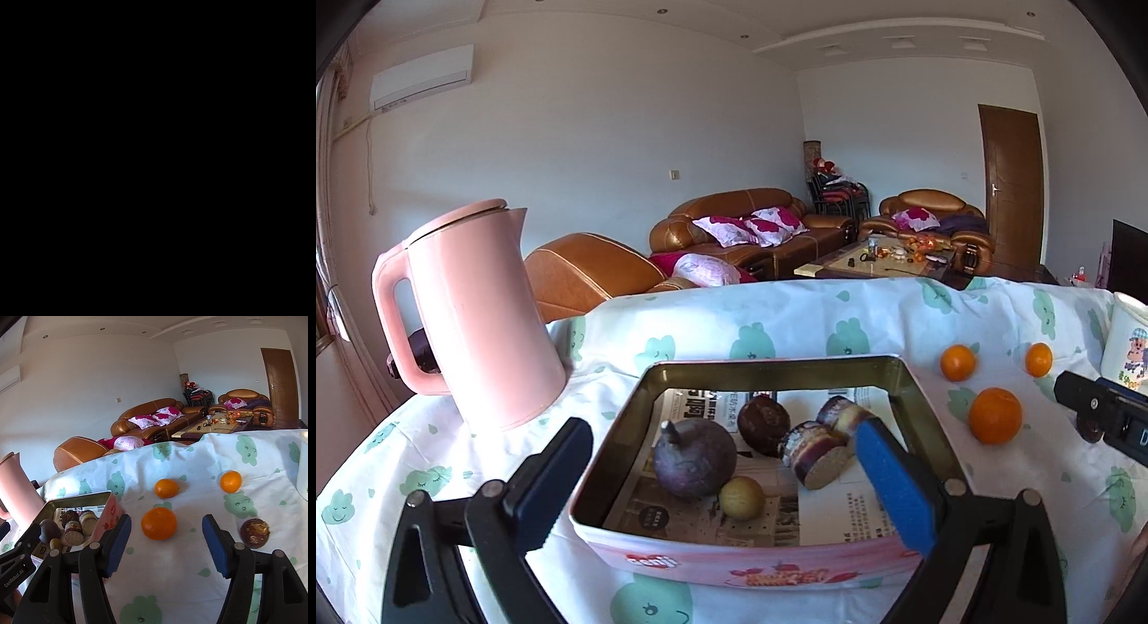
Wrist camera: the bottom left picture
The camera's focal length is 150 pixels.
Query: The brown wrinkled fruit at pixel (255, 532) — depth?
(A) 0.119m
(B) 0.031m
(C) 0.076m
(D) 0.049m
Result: A
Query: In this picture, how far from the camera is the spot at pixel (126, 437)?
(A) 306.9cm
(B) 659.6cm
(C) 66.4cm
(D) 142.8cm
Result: D
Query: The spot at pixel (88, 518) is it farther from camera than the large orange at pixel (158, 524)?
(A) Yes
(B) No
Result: A
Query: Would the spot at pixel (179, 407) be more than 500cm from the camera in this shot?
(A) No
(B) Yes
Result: A
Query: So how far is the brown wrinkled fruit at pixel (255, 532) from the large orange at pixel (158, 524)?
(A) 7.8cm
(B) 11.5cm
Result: B
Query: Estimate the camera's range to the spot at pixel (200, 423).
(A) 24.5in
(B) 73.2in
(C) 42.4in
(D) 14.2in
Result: B
